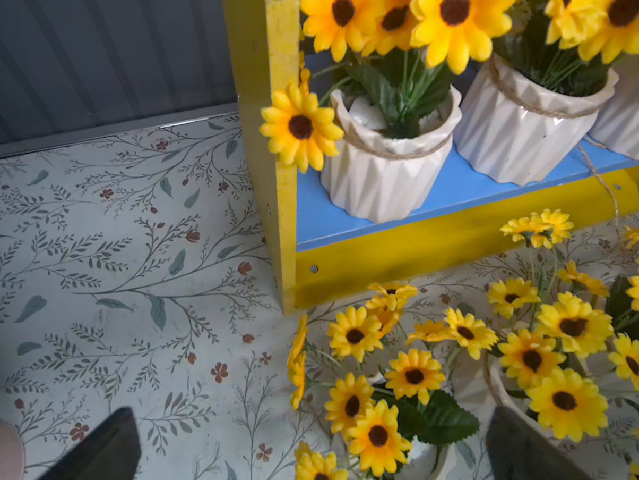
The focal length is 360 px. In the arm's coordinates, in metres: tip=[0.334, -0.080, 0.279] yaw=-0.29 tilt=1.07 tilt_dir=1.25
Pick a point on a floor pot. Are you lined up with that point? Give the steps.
Floor pot: at (421, 477)
Where the gripper would land if lowered straight down: (299, 456)
Offset right in the picture ≈ 0.091 m
Offset up in the picture ≈ -0.010 m
Picture right, in the arm's axes = (cos(yaw), sin(yaw)) = (cos(-0.29), sin(-0.29)) = (0.958, -0.286)
Picture up, in the arm's axes = (-sin(yaw), cos(yaw)) = (0.286, 0.958)
Move = offset right × picture right + offset up × picture up = 0.091 × (0.958, -0.286) + (-0.010) × (0.286, 0.958) = (0.084, -0.036) m
Goal = tip + move = (0.334, -0.080) + (0.084, -0.036) = (0.418, -0.116) m
Length of the move = √(0.084² + (-0.036)²) = 0.091 m
Lined up (within 0.02 m)? 0.091 ≥ 0.02, so no
